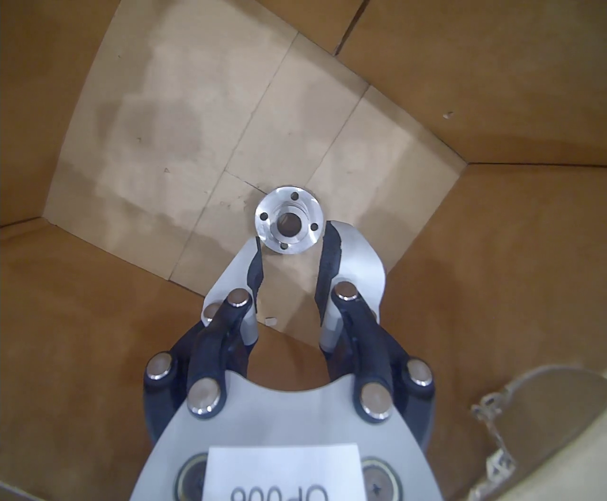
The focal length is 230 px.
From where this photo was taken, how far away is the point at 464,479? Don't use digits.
Nine centimetres
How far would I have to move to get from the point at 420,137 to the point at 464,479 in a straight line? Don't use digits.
Twenty-one centimetres
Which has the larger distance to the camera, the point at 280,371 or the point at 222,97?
The point at 280,371
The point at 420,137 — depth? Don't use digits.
Eighteen centimetres
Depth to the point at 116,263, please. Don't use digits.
Eighteen centimetres
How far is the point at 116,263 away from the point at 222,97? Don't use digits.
Fifteen centimetres
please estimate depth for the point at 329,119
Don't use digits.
Seventeen centimetres
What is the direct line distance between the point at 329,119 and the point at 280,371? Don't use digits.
Twenty centimetres
